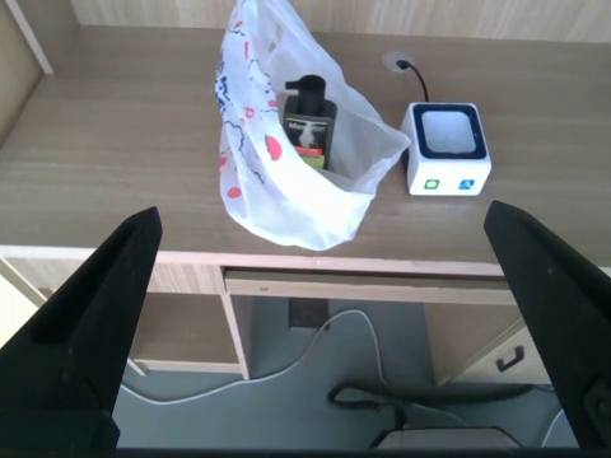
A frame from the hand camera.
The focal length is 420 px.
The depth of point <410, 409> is 1.07 m.
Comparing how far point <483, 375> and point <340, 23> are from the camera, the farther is point <483, 375>.
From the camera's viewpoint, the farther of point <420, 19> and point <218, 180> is point <420, 19>.
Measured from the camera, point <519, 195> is 0.58 m away.
